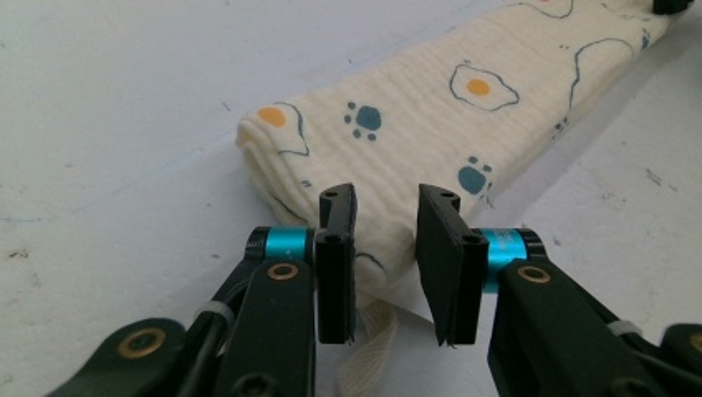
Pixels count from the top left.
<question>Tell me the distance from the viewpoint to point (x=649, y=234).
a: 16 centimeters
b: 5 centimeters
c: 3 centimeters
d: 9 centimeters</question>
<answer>a: 16 centimeters</answer>
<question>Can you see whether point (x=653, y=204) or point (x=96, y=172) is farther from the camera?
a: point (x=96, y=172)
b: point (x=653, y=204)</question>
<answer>b: point (x=653, y=204)</answer>
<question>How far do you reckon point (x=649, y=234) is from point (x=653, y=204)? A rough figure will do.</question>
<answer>2 centimeters</answer>
